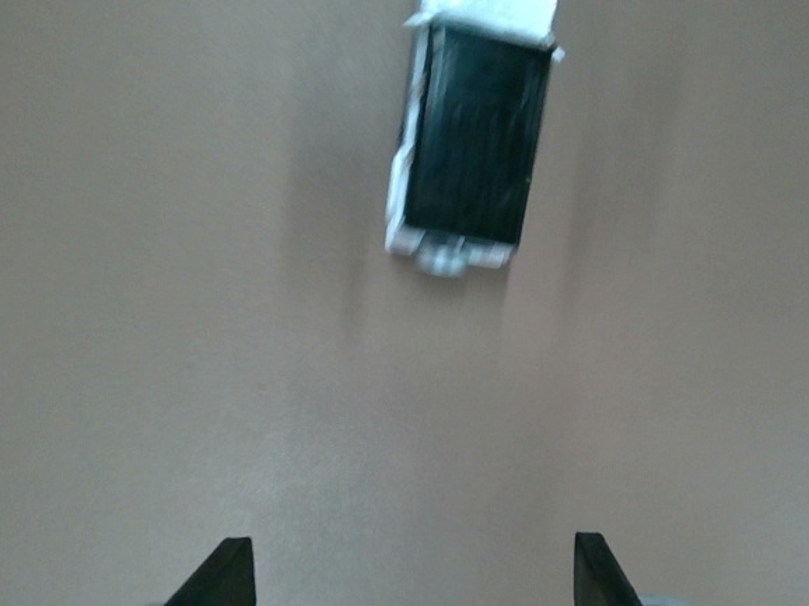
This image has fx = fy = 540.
what correction lines the end effector up with the toy at (469, 147)? horizontal and vertical right by 0.6 inches, up by 5.1 inches
Along the approach direction, how far must the gripper still advance to reach the toy at (469, 147)? about 1.6 inches
